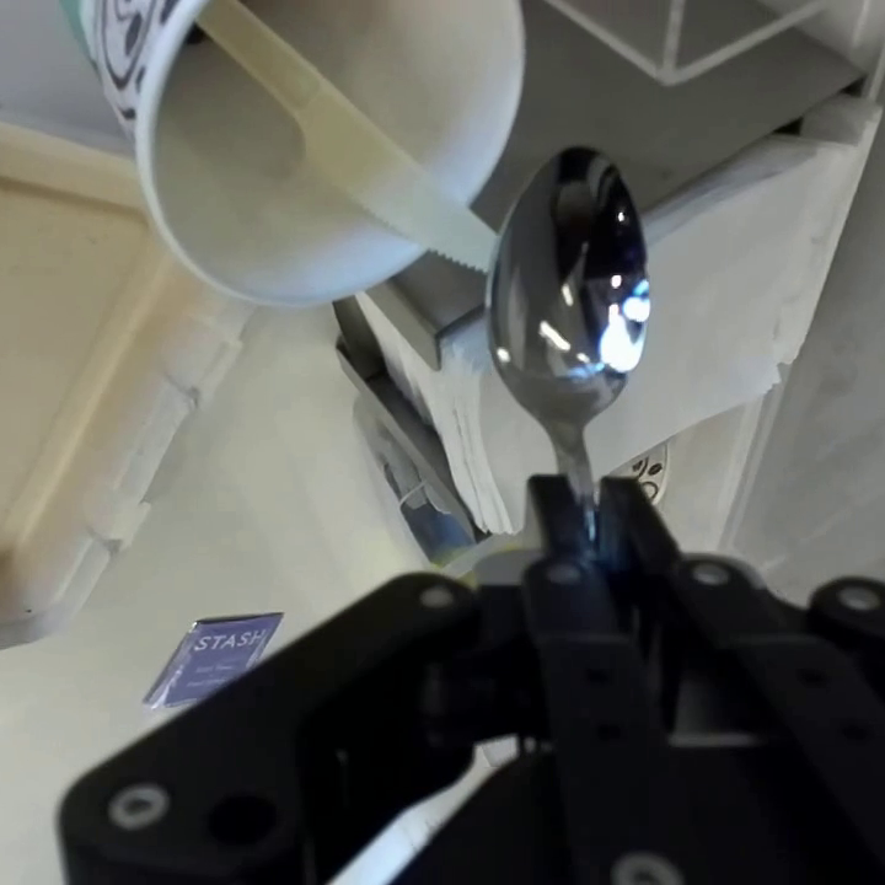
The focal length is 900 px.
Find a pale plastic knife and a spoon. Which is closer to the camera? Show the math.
Pale plastic knife: pixel (353, 141), depth ~ 21.7 cm
Spoon: pixel (567, 294), depth ~ 17.9 cm
Depths: 17.9 < 21.7
Closer to the camera: spoon
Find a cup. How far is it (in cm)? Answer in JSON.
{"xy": [228, 209], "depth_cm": 21.5}
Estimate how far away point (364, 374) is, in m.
0.406
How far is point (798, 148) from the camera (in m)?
0.271
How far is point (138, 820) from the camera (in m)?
0.082
